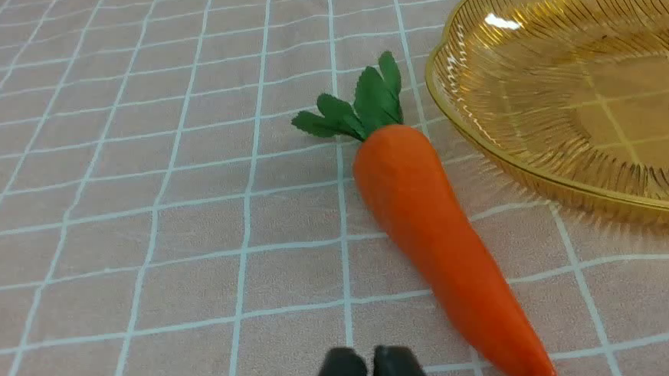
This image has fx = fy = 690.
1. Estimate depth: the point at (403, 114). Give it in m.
Approx. 0.381 m
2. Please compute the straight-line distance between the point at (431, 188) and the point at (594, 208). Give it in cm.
Approx. 7.3 cm
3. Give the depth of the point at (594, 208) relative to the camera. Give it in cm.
Approx. 29.6 cm
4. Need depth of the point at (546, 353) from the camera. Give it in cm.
Approx. 23.2 cm
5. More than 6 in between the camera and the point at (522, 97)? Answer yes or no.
Yes
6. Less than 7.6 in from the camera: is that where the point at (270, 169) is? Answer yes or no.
No
